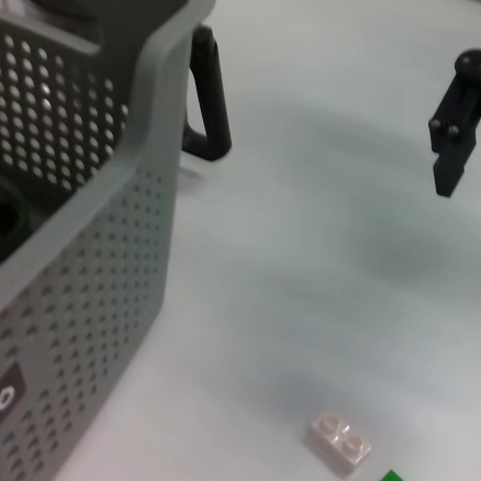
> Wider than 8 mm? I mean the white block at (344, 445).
yes
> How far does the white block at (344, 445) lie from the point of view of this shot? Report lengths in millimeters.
344
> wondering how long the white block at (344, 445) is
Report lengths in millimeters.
31
